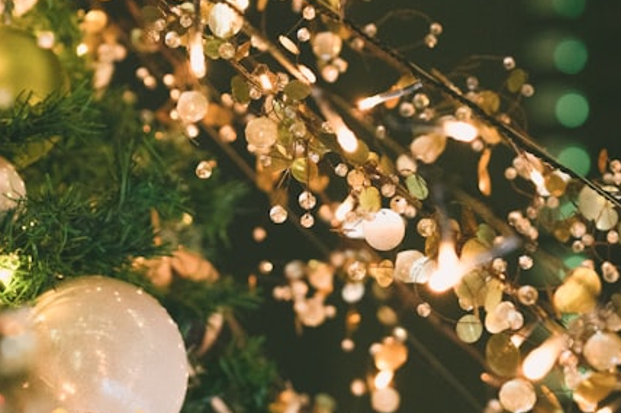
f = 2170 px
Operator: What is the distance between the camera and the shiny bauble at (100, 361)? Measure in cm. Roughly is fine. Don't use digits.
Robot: one hundred forty-nine centimetres
